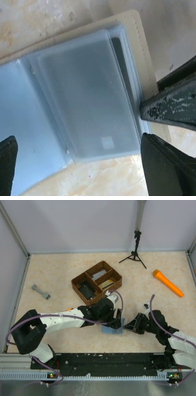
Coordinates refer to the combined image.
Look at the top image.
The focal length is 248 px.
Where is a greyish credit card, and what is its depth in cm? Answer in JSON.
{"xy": [88, 99], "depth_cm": 17.4}
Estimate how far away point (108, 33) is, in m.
0.15
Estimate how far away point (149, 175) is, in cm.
13.8
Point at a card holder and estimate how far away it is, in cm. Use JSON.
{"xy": [8, 108], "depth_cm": 17.2}
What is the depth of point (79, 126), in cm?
18.4
